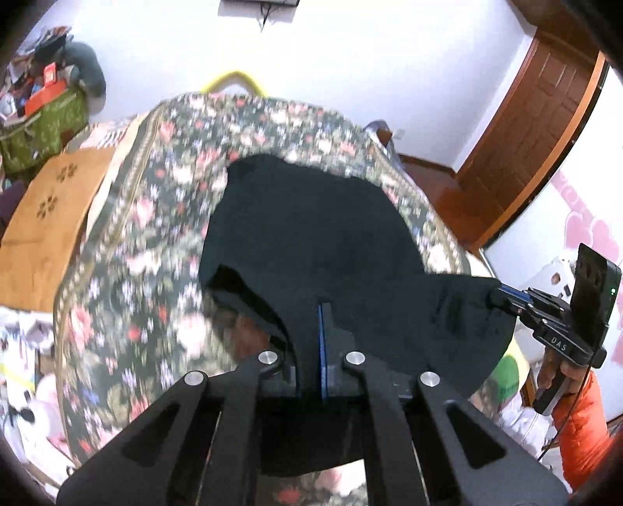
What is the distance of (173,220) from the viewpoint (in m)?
0.400

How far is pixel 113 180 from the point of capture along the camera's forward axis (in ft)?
1.153

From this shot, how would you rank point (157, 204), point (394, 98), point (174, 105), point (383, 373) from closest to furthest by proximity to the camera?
point (383, 373)
point (157, 204)
point (174, 105)
point (394, 98)

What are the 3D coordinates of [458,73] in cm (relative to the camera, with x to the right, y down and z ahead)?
(114.0, -138.5, 121.6)

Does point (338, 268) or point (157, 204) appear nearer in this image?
point (338, 268)

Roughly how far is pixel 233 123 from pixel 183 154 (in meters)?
0.170

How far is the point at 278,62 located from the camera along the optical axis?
1.058 m

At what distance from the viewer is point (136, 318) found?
237mm

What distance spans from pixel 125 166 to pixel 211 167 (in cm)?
21.1

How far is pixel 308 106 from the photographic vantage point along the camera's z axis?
0.692m

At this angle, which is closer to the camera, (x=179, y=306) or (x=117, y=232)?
(x=179, y=306)

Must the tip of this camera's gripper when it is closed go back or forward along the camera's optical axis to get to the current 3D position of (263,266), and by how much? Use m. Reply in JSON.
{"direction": "forward", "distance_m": 0.129}

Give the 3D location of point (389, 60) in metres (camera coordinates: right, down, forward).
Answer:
(0.503, -1.248, 1.135)

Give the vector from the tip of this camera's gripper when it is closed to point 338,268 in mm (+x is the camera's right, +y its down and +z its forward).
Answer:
(30, -14, 152)

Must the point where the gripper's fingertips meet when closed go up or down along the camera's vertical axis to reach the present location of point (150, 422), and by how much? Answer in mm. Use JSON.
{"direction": "down", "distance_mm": 17}

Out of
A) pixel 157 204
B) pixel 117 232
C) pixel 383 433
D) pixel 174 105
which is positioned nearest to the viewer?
pixel 383 433

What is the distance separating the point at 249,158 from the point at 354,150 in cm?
40.4

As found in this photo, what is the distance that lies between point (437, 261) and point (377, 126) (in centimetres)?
145.7

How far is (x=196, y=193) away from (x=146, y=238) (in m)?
0.128

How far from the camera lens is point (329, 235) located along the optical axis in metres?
0.314

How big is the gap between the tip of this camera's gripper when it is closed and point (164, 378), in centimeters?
18.6

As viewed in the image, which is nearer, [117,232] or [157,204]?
[117,232]

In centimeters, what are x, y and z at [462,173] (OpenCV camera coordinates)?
(150.5, -77.8, 198.5)

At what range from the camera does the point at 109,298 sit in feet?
0.749

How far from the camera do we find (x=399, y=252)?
0.345 m

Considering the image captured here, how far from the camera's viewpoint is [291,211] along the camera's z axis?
323mm

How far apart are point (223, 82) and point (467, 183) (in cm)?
224.3
